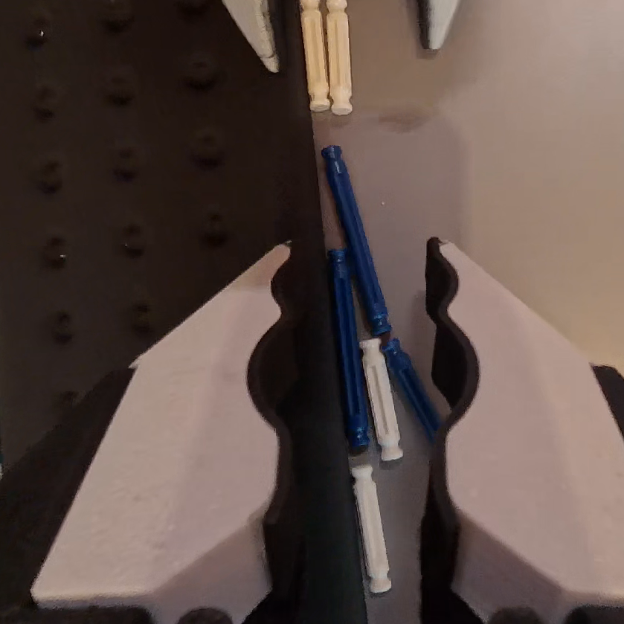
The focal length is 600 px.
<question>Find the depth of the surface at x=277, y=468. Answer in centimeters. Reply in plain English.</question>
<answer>About 7.7 cm.</answer>
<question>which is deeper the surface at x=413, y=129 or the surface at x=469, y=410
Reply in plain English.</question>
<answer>I think the surface at x=413, y=129.</answer>
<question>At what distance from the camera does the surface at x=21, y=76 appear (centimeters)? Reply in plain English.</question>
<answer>About 18.0 cm.</answer>
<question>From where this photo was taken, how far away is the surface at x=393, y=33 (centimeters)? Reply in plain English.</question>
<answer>That's 17.2 cm.</answer>
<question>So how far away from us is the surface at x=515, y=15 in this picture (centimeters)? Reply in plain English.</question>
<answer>Its depth is about 16.2 cm.</answer>
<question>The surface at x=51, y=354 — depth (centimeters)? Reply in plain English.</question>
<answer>Its depth is about 17.4 cm.</answer>
